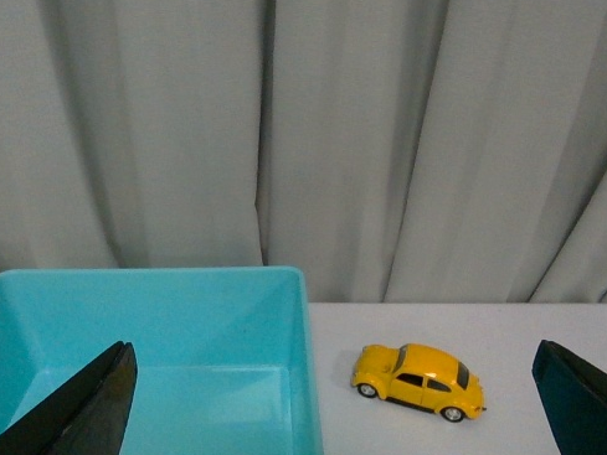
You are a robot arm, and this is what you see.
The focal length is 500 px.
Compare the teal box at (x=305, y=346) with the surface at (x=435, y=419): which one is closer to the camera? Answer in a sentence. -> Pretty sure it's the teal box at (x=305, y=346).
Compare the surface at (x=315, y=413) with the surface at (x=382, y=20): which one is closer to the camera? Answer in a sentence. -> Pretty sure it's the surface at (x=315, y=413).
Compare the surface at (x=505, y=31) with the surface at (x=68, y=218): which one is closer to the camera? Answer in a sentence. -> Pretty sure it's the surface at (x=505, y=31).
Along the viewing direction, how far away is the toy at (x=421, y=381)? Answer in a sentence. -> The depth is 39.2 cm.
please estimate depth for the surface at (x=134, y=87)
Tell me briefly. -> Somewhere near 37.9 cm.
